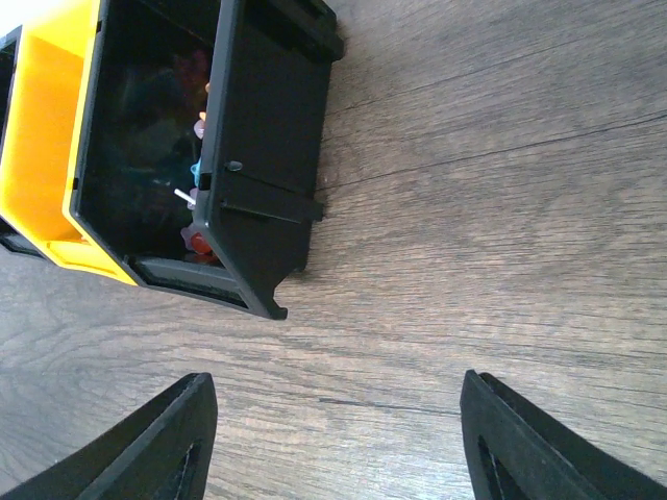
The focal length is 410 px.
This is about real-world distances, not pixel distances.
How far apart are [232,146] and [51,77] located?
0.24 meters

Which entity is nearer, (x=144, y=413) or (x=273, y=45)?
(x=144, y=413)

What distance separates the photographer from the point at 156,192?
26.3cm

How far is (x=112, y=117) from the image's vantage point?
23.2 centimetres

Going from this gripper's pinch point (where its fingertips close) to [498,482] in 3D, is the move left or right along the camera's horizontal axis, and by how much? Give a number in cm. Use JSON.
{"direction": "right", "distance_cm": 3.1}

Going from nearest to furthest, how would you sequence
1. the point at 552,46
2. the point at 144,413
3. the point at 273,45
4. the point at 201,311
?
the point at 144,413 → the point at 552,46 → the point at 273,45 → the point at 201,311

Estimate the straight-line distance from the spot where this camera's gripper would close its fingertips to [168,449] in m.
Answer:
0.04

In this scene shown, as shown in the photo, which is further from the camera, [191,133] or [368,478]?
[191,133]

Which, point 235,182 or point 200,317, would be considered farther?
point 200,317

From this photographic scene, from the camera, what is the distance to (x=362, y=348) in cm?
20.1

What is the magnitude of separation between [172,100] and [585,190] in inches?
9.53

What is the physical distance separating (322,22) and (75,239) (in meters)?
0.26

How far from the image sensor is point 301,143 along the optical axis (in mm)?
209

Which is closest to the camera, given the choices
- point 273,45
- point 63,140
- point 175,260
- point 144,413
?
point 144,413

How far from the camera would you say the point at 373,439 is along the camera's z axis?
192mm

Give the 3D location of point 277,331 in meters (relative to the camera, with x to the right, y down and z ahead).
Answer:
(-0.031, 0.047, 0.233)

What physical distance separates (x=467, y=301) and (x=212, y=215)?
11.1cm

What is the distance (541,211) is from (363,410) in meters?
0.12

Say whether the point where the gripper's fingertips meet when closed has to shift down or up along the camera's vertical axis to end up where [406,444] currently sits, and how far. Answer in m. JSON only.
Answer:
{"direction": "down", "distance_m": 0.053}

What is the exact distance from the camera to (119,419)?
319mm

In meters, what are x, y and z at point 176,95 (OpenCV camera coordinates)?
(-0.102, -0.102, 0.267)

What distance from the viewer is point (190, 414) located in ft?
0.27

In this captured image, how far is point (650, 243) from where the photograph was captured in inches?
5.49

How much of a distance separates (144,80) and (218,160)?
0.13 metres

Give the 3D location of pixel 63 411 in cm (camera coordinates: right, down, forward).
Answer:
(-25.0, 15.1, 37.4)

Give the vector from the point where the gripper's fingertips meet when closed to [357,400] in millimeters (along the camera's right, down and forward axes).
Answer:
(11, 40, 104)

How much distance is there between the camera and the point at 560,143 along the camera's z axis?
6.24 inches
